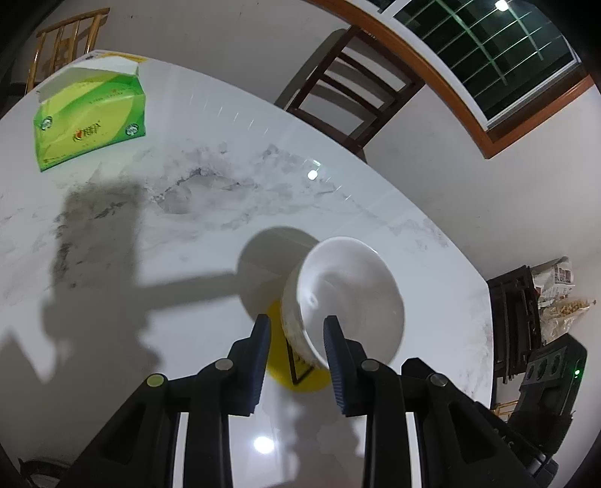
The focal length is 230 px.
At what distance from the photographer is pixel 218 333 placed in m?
0.171

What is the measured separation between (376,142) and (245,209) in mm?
878

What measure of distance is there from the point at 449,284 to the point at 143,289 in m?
0.506

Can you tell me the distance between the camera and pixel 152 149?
0.630ft

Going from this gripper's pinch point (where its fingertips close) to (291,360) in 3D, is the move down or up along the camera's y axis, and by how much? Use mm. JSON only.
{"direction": "down", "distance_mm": 55}

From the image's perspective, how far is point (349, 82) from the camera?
0.647 m

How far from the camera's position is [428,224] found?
17.32 inches

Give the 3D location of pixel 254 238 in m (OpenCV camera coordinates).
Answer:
(-0.040, -0.020, 0.218)

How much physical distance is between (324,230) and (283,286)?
9.2cm

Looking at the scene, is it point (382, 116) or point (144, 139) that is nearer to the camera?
point (144, 139)

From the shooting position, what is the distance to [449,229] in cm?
122.9

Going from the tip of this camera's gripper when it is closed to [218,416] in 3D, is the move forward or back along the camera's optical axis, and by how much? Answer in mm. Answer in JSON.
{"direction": "back", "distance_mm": 80}

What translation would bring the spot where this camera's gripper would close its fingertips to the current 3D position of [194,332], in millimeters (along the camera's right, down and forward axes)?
(-79, 22, 31)

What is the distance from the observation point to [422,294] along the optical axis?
0.333m

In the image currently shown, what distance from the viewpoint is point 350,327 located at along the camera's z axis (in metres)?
0.220

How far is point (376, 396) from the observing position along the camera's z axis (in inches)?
2.38

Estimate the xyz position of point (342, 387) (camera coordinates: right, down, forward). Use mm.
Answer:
(16, 44, 70)

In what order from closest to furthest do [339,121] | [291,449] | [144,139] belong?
1. [291,449]
2. [144,139]
3. [339,121]

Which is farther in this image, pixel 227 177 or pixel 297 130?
pixel 297 130

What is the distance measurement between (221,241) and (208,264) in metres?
0.026

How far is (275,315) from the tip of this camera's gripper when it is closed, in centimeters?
7.4

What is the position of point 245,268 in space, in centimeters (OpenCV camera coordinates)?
(-4.5, 0.8, 20.3)

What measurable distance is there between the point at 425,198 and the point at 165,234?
1.243 meters

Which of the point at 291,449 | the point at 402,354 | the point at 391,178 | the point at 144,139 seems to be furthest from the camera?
the point at 391,178

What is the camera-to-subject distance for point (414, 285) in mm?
328

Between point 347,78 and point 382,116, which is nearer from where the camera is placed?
point 347,78

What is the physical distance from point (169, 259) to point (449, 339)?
0.452 metres
